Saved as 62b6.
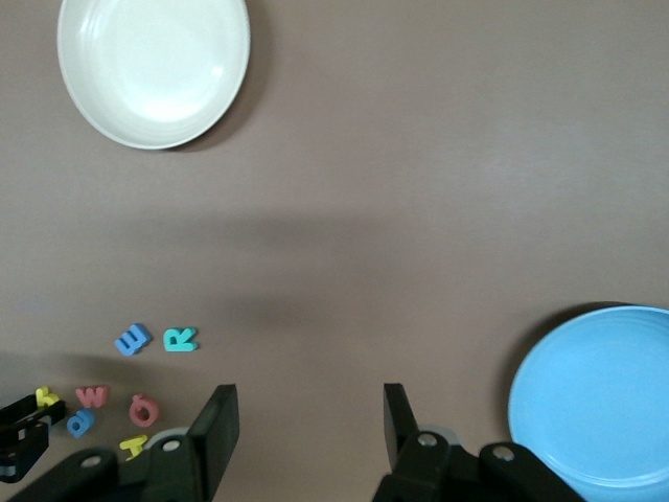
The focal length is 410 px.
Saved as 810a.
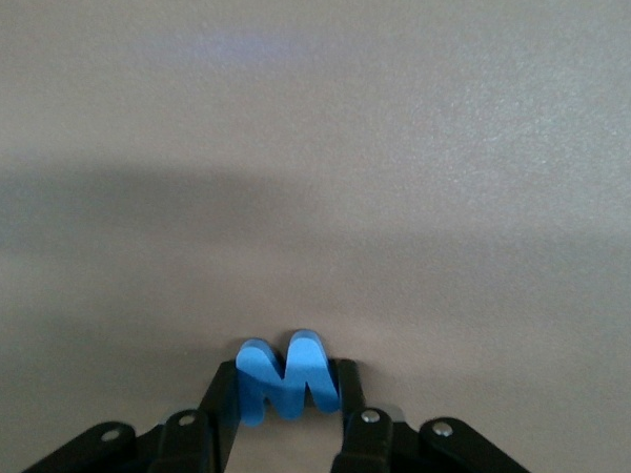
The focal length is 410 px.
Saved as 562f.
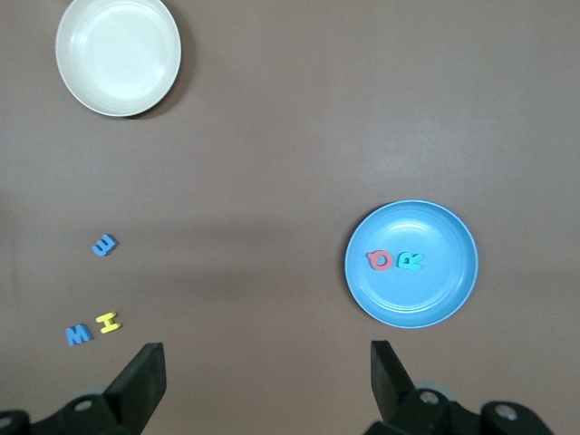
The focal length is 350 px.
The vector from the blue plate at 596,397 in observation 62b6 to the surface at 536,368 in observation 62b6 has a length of 6 cm.
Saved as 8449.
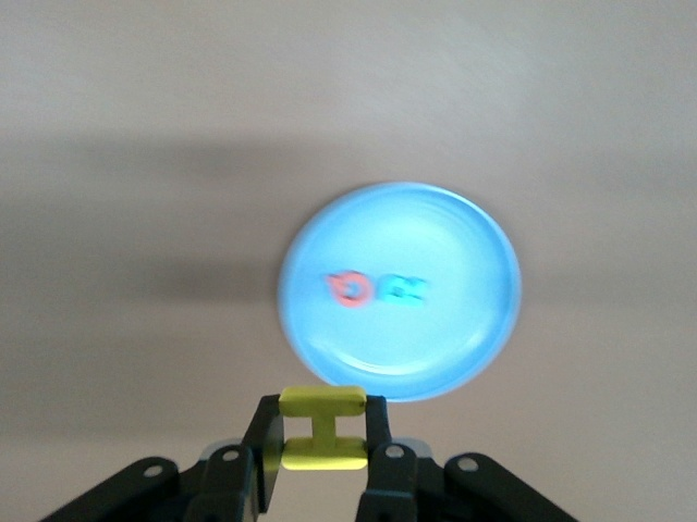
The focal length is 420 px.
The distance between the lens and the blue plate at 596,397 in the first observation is 37 cm.
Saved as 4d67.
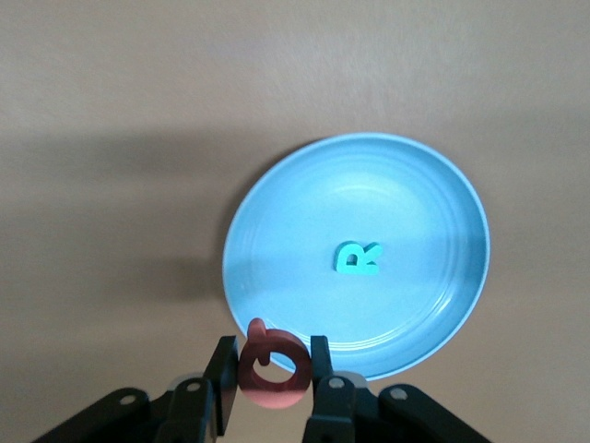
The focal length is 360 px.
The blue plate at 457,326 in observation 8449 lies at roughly 38 cm from the camera.
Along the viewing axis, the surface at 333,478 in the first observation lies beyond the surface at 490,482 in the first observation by 34 cm.
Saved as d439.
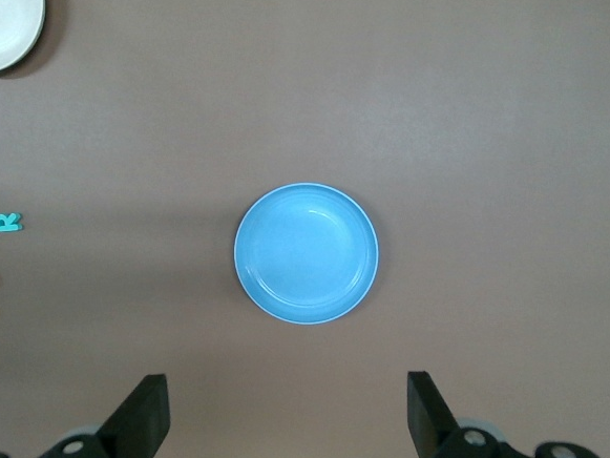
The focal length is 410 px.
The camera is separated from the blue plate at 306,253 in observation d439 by 57 cm.
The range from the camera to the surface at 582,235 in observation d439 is 55 cm.
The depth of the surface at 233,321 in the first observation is 43 cm.
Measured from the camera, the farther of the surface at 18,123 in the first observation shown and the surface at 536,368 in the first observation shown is the surface at 18,123 in the first observation shown.
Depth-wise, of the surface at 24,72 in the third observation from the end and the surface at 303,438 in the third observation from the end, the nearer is the surface at 303,438 in the third observation from the end.
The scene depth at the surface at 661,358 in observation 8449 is 41 cm.
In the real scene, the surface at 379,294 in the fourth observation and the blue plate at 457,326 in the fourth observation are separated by 8 cm, point to point.
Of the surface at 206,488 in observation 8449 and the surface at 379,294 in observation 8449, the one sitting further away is the surface at 379,294 in observation 8449.
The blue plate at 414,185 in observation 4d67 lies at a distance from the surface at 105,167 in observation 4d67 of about 22 cm.
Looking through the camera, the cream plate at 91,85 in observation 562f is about 56 cm away.
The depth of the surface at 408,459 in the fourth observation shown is 11 cm.
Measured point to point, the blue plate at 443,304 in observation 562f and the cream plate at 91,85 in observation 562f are 66 cm apart.
